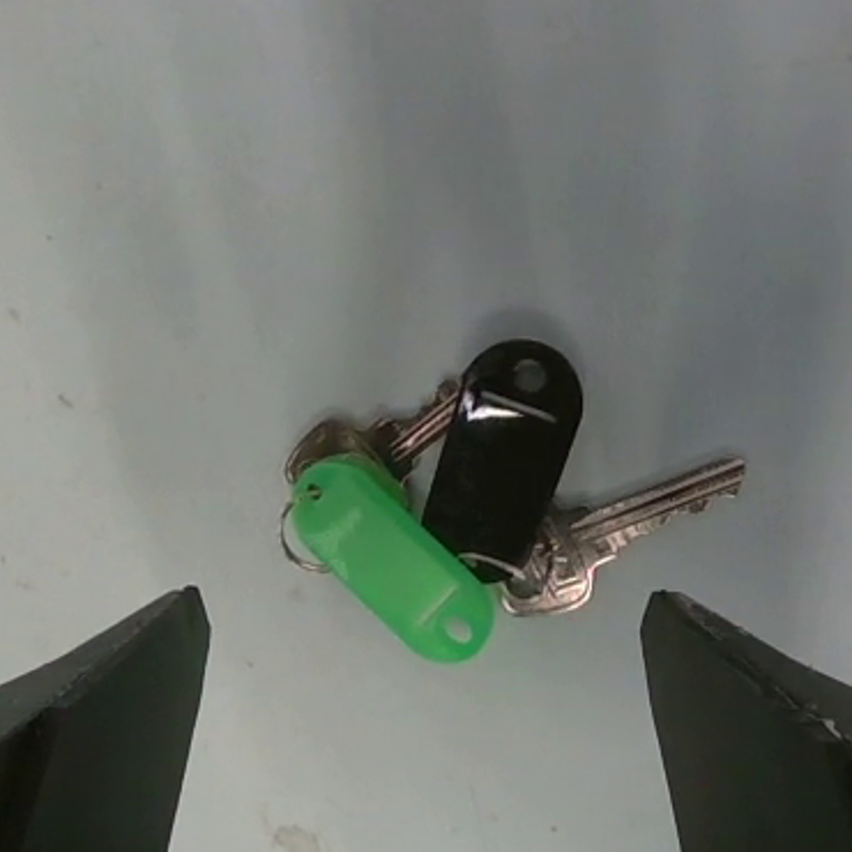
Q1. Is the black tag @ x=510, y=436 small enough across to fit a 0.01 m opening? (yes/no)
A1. No.

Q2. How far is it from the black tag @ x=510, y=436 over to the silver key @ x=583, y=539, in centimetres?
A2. 2.6 cm.

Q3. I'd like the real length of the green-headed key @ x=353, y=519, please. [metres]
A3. 0.049 m.

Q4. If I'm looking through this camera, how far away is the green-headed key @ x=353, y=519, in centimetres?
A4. 17.7 cm.

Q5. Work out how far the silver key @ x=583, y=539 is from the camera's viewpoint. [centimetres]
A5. 17.3 cm.

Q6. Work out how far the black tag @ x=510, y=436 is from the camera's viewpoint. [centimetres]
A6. 16.4 cm.

